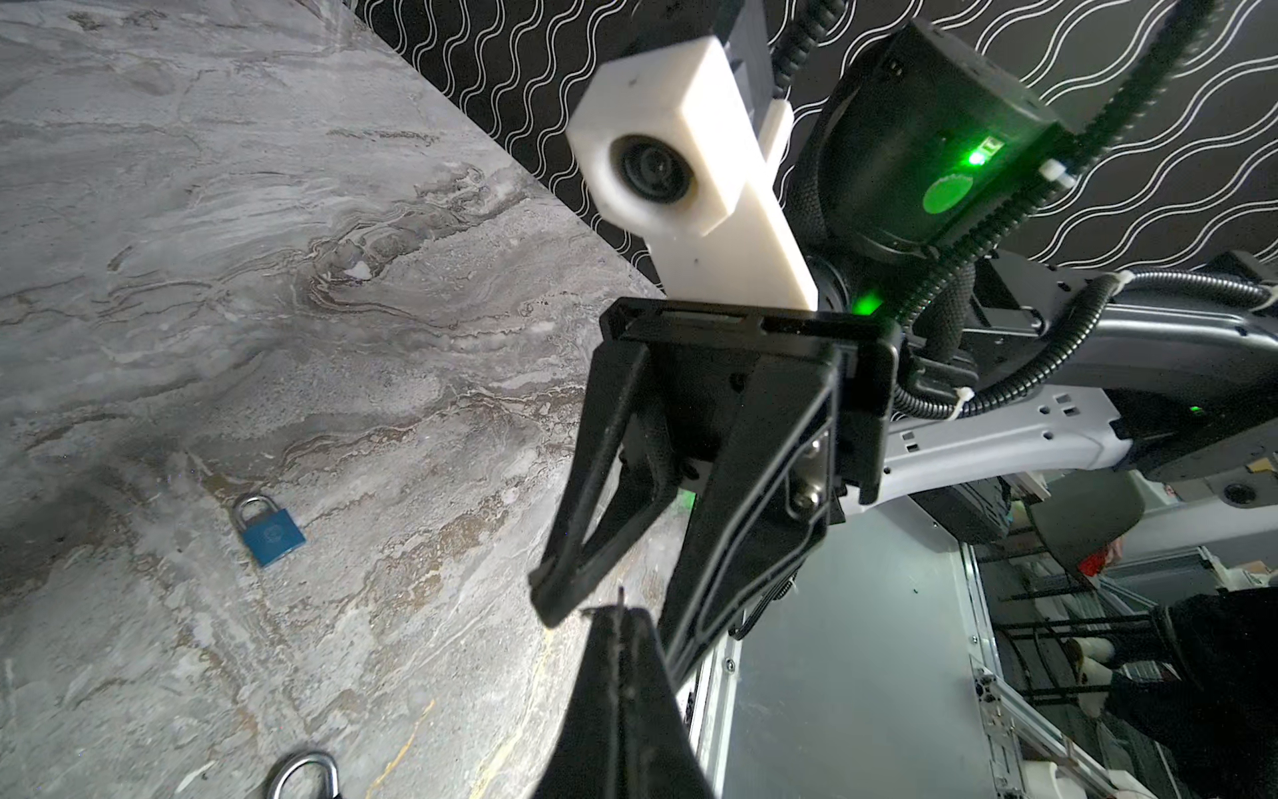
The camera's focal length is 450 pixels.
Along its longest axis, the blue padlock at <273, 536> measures 0.05 meters.
